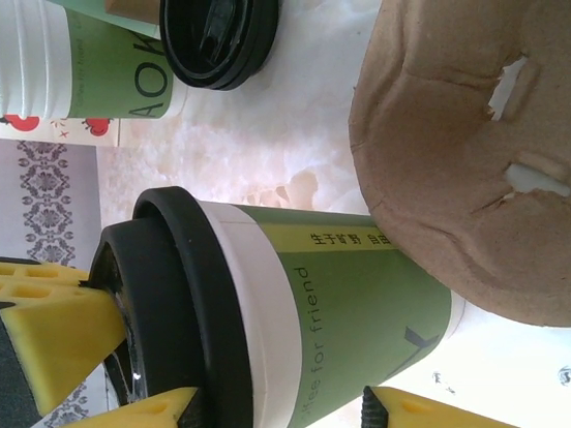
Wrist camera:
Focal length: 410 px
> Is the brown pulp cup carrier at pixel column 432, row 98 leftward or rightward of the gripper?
Right.
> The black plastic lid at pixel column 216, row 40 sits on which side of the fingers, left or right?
Left.
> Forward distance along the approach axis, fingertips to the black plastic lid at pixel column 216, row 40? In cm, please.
22.8 cm.
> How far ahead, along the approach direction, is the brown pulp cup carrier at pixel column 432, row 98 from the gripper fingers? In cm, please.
7.4 cm.
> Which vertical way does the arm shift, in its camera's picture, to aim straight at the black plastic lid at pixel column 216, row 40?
Up.
